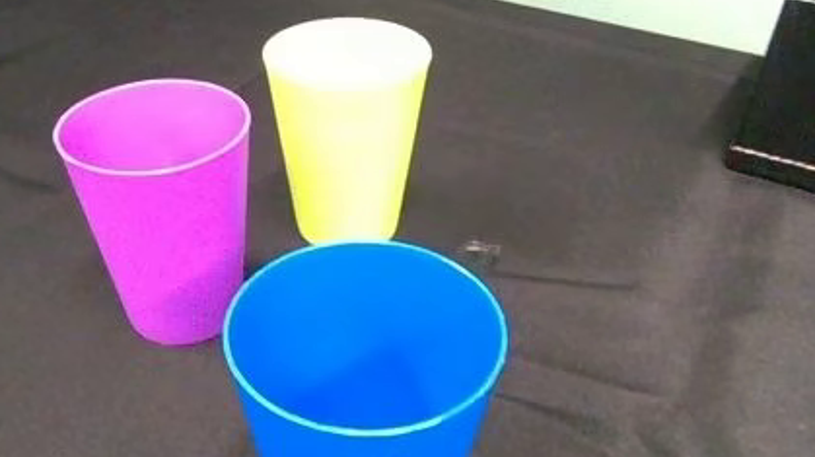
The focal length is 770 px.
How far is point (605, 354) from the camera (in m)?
0.277
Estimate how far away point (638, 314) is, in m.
0.293
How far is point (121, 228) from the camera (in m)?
0.242
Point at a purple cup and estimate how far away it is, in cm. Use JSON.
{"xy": [158, 218], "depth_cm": 23.7}
